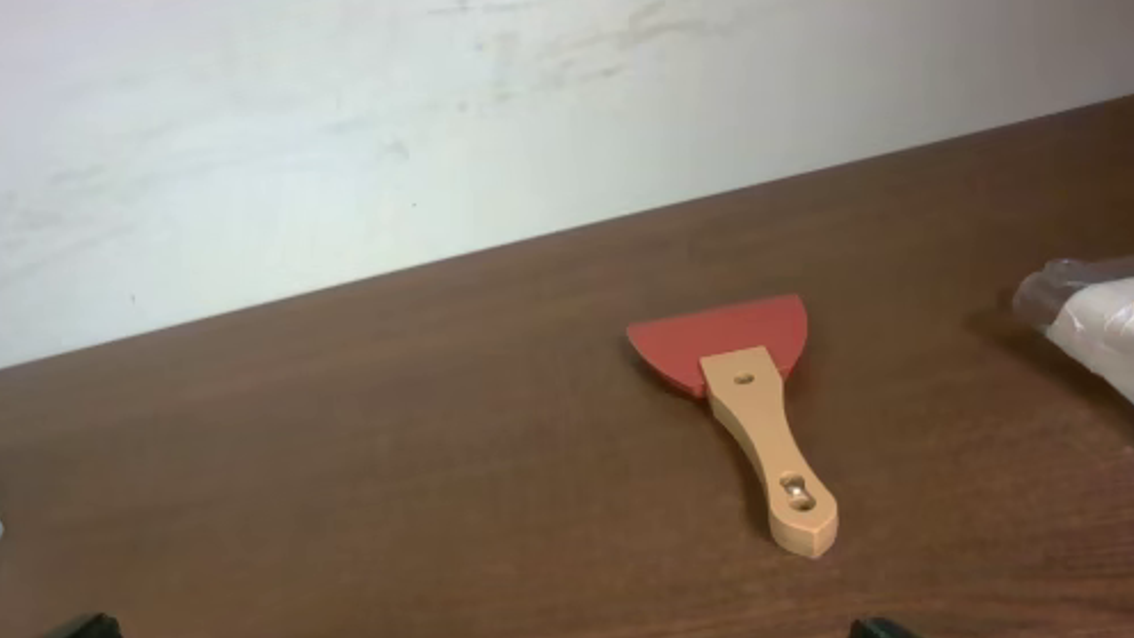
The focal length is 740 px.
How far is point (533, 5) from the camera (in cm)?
53.6
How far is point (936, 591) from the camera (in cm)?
26.6
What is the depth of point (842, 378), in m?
0.377
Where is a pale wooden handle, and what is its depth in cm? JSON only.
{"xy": [744, 380], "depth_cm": 37.2}
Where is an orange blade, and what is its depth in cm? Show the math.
Location: (764, 323)
Endpoints: (651, 363), (806, 332)
Apparent span = √((806 − 651)² + (363 − 332)²) = 158 px
Actual span ≈ 8.6 cm
Distance = focal length × actual span ÷ apparent span = 740 × 8.6 ÷ 158 = 40.3 cm
